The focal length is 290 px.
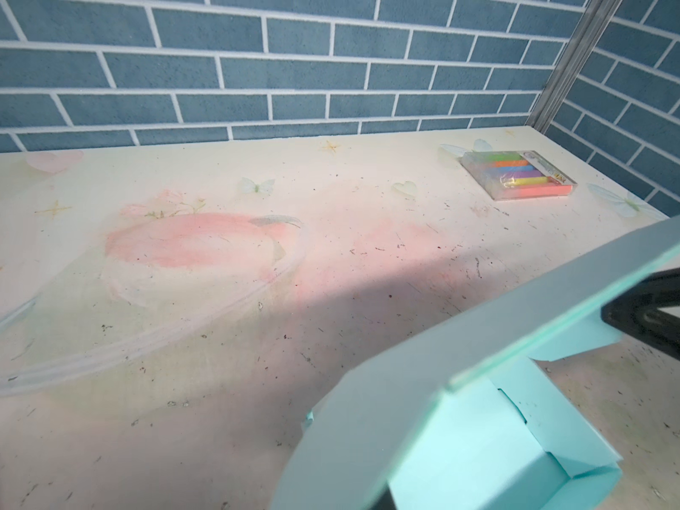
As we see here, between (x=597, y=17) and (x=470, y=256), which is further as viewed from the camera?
(x=597, y=17)

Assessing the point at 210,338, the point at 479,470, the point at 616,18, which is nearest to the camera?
the point at 479,470

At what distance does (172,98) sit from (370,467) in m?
0.48

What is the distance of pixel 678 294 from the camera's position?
0.356 ft

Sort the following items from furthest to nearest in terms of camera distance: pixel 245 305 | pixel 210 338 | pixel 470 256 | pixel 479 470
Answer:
1. pixel 470 256
2. pixel 245 305
3. pixel 210 338
4. pixel 479 470

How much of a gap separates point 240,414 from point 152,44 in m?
0.41

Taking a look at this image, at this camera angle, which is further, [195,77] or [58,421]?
[195,77]

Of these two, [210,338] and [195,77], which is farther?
[195,77]

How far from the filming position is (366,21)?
0.43 m

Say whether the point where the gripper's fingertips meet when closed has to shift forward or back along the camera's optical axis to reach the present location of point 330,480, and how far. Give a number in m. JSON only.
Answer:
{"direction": "back", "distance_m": 0.020}

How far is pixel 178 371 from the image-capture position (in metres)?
0.20

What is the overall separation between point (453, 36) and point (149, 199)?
50.7 centimetres

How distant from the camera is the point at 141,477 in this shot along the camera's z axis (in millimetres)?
162

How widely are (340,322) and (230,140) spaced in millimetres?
363

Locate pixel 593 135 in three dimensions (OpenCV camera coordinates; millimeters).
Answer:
(510, -222, 572)

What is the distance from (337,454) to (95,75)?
1.599 feet

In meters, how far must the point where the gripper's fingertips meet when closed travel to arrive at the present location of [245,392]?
0.13

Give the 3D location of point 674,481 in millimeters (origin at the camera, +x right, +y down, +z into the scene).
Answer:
(237, 149, 180)

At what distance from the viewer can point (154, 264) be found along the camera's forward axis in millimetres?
269

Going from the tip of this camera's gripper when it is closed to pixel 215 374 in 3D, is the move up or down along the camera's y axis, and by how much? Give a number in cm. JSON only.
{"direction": "down", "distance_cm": 2.3}

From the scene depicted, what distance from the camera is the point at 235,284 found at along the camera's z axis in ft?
0.86

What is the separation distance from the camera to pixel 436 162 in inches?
18.09

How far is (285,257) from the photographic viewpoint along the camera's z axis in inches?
11.42

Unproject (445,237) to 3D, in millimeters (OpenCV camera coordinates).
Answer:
(125, -17, 335)

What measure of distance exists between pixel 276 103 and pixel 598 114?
61.4 cm

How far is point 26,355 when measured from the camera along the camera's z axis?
8.05 inches

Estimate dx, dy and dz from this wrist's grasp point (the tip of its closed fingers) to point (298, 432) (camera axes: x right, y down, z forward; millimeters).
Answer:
(-31, 52, 94)
